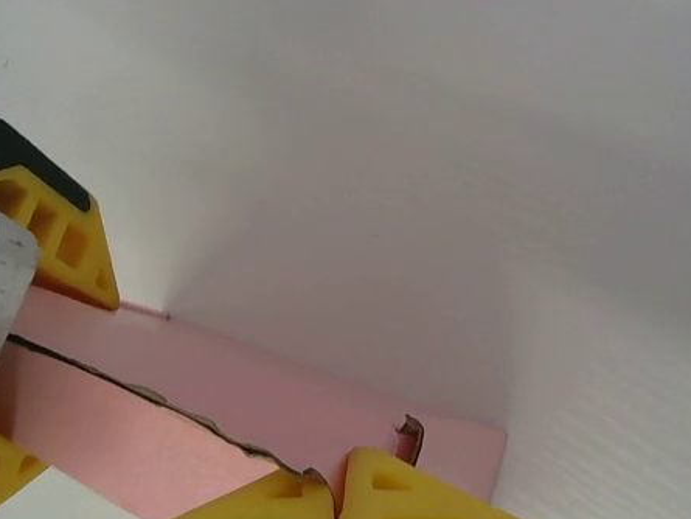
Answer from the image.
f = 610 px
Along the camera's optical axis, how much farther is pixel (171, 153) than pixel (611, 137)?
83 mm.
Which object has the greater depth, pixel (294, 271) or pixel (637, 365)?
Pixel (294, 271).
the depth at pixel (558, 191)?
204 mm.
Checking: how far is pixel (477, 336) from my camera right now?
207 mm.
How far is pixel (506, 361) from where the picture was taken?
201 mm.
